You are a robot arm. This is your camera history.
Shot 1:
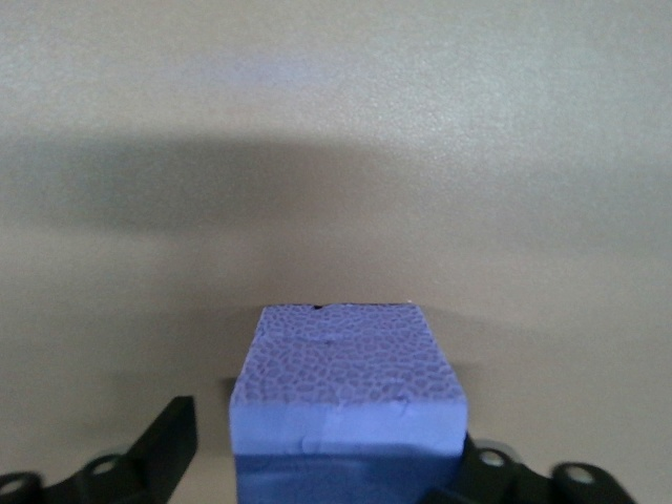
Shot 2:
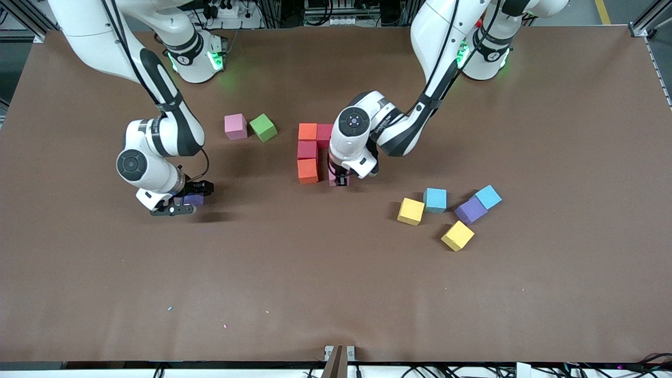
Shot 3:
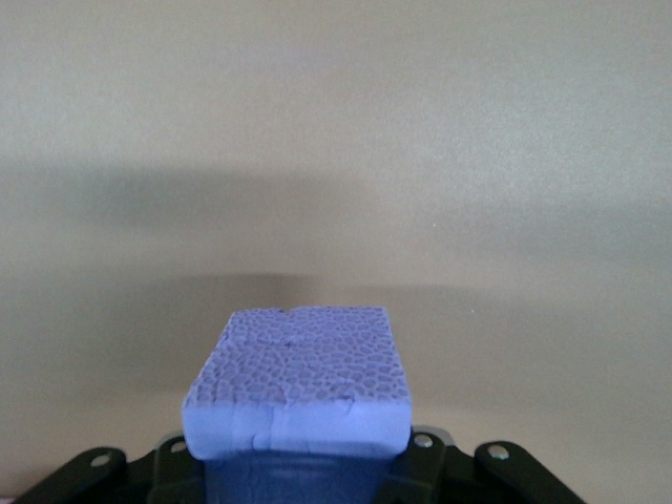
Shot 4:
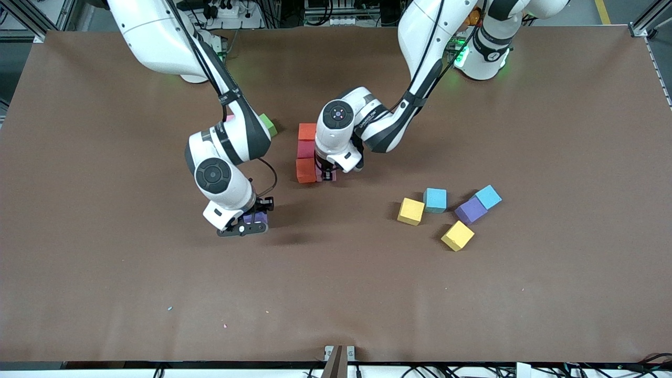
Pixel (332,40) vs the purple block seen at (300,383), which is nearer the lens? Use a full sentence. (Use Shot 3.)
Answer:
Comparing pixel (332,40) with the purple block seen at (300,383), the nearer to the camera is the purple block seen at (300,383).
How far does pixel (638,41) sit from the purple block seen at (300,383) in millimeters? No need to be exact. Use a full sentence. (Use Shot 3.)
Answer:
A straight line from the purple block seen at (300,383) to pixel (638,41) would be 236 millimeters long.
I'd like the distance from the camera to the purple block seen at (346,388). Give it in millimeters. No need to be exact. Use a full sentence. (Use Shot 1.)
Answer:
Looking through the camera, the purple block seen at (346,388) is about 101 millimeters away.
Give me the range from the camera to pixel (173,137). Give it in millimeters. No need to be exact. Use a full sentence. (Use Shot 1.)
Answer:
The z-distance from the camera to pixel (173,137) is 129 millimeters.
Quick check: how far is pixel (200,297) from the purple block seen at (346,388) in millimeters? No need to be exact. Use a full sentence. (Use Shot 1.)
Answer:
Measured point to point, pixel (200,297) and the purple block seen at (346,388) are 69 millimeters apart.
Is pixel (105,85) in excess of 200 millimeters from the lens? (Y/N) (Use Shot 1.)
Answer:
N
